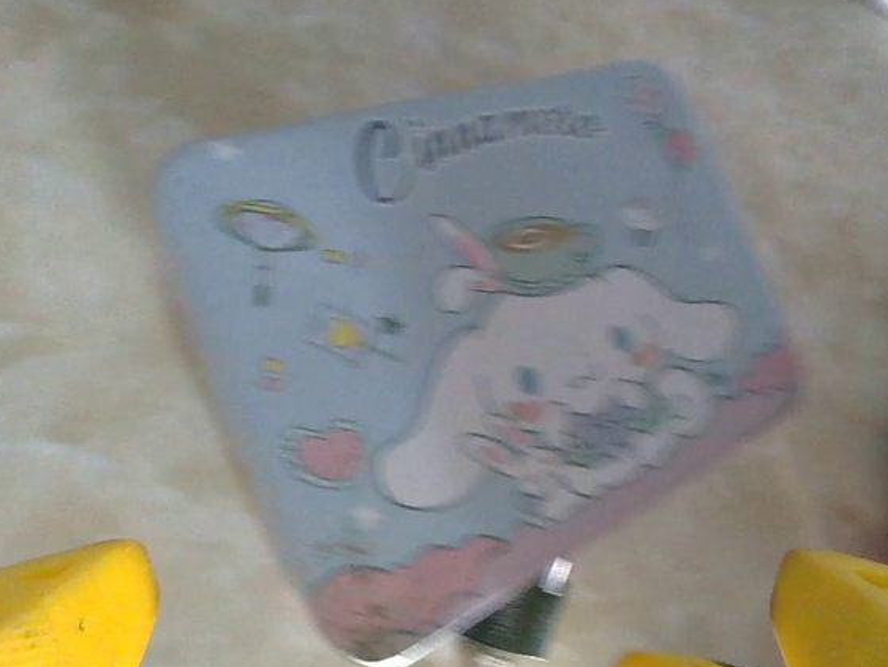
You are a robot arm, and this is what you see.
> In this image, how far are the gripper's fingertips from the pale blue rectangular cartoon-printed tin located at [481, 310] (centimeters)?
8.4
